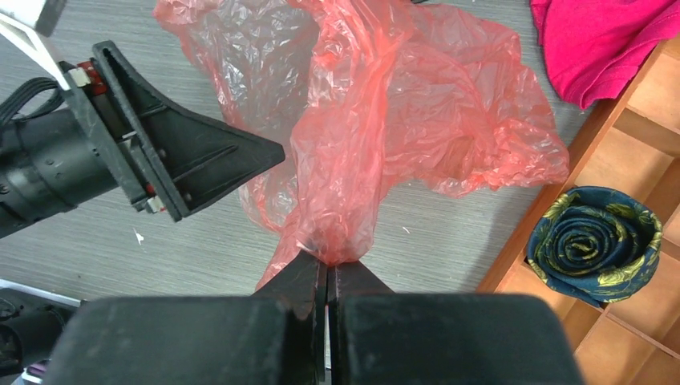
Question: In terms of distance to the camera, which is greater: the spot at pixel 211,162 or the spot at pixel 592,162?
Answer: spot at pixel 592,162

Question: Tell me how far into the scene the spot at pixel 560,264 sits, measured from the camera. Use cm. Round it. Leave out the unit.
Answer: 32

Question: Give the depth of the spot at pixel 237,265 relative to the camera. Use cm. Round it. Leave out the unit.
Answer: 42

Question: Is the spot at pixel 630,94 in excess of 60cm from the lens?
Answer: no

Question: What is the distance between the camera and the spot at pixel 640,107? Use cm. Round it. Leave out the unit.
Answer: 34

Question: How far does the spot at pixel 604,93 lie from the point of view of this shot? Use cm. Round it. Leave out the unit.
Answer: 31

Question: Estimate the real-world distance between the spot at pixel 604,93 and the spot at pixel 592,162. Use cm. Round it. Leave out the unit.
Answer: 8

